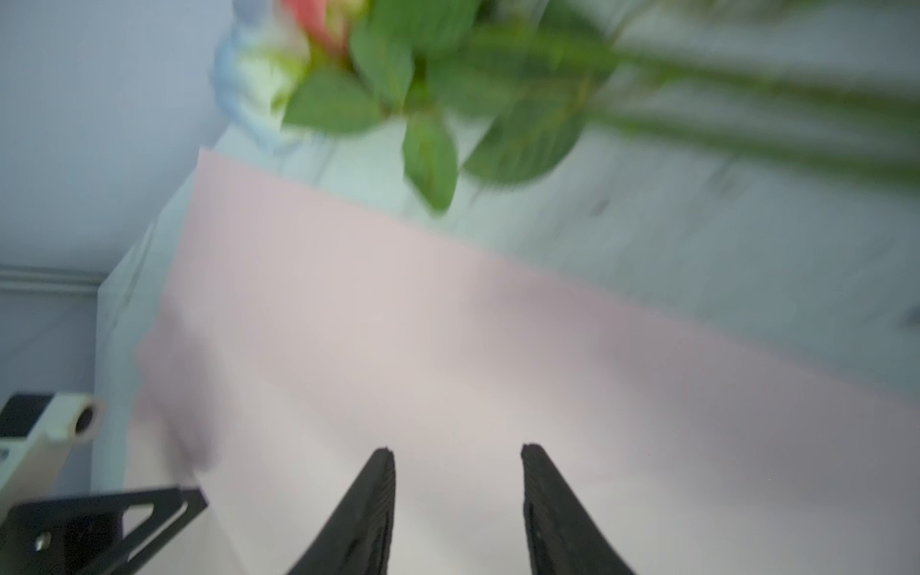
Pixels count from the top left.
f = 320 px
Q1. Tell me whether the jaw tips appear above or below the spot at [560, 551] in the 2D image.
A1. above

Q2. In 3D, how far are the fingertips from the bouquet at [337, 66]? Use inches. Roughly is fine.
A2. 7

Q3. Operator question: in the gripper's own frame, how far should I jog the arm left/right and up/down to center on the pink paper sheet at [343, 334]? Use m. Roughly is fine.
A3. 0.07 to the left; 0.03 down

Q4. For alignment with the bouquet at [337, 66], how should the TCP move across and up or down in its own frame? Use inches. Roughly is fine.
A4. 2 to the left; 4 up

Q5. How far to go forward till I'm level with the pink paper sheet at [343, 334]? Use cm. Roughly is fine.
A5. 10

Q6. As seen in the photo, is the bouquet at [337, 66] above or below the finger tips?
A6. above

